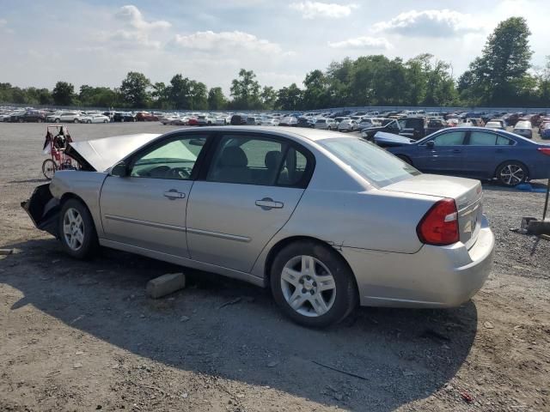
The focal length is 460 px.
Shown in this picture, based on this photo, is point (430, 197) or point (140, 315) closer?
point (430, 197)

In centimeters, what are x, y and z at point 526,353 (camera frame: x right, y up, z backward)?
(188, -110, -346)

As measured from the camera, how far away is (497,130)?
1205cm

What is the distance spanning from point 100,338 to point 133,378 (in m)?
0.70

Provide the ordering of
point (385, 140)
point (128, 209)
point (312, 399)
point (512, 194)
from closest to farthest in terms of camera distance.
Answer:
point (312, 399) → point (128, 209) → point (512, 194) → point (385, 140)

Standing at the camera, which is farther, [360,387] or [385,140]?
[385,140]

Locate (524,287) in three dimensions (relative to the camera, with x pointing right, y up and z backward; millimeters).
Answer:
(2547, -829, -4715)

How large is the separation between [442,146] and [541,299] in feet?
28.3

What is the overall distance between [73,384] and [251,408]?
3.90 feet

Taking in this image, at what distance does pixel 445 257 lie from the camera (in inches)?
129

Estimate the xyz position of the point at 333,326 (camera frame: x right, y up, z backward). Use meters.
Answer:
(0.48, -0.99, -3.81)

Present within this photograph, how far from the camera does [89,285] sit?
472 cm

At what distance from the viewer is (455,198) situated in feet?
11.3

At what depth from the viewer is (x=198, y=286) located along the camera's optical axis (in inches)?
186

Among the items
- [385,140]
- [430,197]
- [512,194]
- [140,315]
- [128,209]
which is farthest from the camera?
[385,140]

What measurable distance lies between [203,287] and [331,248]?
1.67 meters

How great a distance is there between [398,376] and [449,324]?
993mm

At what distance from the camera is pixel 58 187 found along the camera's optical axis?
5.57 m

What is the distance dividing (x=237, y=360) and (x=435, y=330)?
166 cm

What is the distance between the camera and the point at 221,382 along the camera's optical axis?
10.0 ft

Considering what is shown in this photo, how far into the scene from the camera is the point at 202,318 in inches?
157

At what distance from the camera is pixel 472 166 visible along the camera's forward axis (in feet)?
39.4

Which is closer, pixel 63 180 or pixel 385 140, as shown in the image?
pixel 63 180
